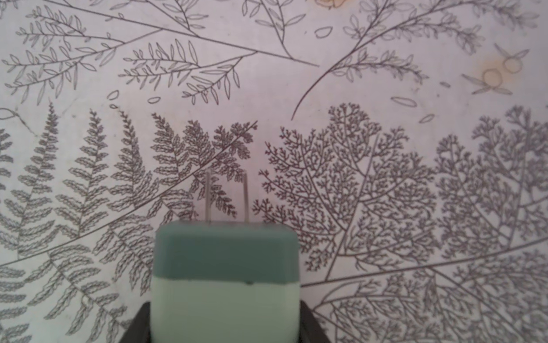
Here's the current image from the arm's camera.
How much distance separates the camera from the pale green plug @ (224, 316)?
About 3.0 inches
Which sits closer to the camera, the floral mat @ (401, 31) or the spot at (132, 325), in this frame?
The spot at (132, 325)
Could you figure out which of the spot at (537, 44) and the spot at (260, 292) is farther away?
The spot at (537, 44)
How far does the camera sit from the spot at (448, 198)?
About 4.6 inches
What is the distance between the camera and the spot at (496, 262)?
About 4.6 inches
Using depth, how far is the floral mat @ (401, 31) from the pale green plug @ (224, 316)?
About 4.5 inches
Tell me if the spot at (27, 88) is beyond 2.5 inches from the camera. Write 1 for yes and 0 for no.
1
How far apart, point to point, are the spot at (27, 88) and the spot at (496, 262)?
About 7.3 inches
